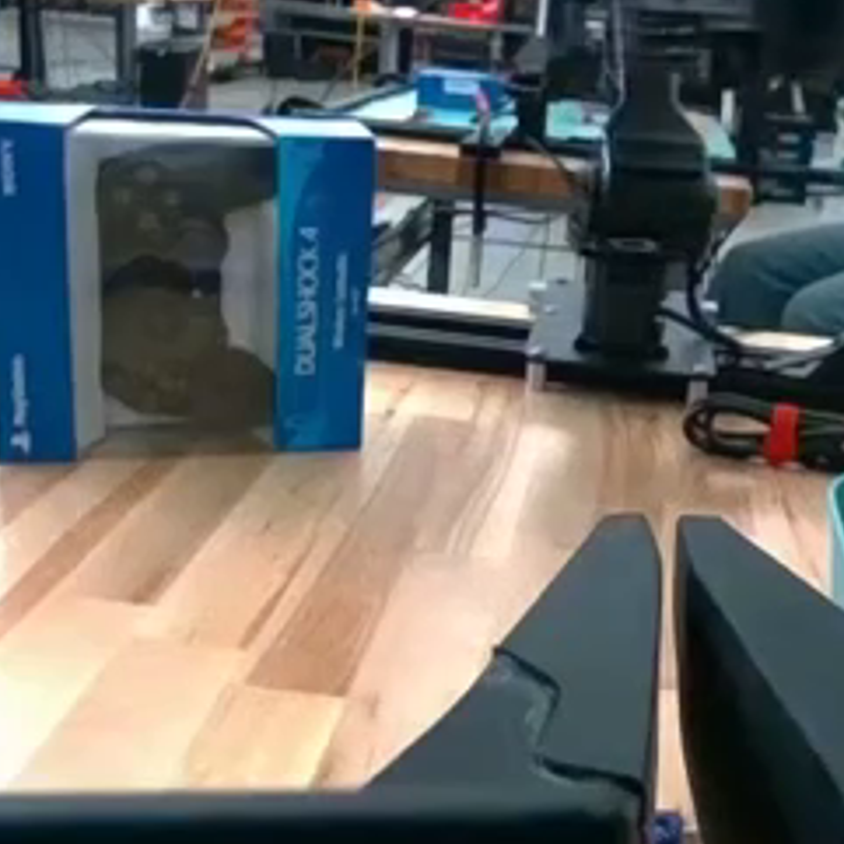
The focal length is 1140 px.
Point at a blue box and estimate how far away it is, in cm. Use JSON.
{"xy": [173, 222], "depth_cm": 55.0}
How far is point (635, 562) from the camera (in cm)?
9.4
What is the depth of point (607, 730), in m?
0.066
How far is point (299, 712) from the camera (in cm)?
39.4
